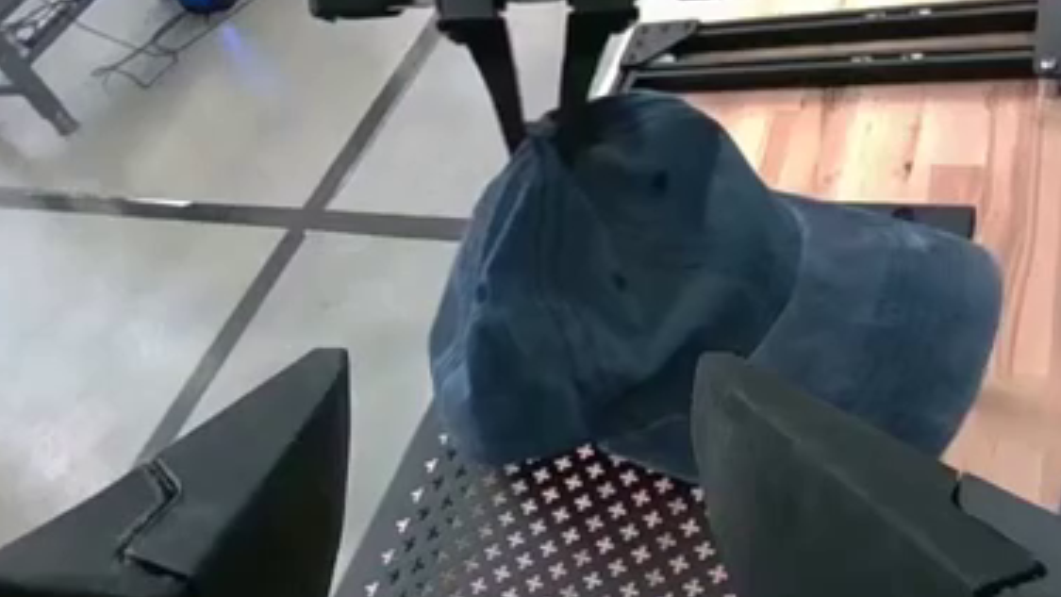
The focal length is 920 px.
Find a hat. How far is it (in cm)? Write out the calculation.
Location: (643, 261)
Opposite edges: (454, 267), (998, 313)
Size in pixels = √((998 - 454)² + (313 - 267)²) = 546 px
Real size ≈ 21.8 cm
Distance = focal length × real size / size in pixels = 920 × 21.8 / 546 = 36.7 cm
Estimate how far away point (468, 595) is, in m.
0.389
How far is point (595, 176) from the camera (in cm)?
40.2
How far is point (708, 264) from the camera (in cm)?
38.4
